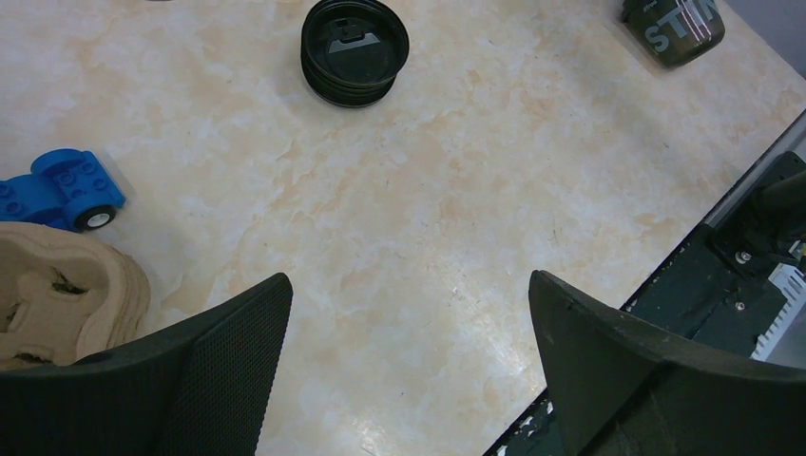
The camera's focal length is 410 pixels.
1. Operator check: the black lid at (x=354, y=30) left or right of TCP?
left
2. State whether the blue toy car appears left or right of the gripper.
left
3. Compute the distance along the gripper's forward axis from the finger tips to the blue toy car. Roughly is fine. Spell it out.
one hundred thirty-one millimetres
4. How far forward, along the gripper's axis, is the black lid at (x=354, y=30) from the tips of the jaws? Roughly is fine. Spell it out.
two hundred ninety-three millimetres
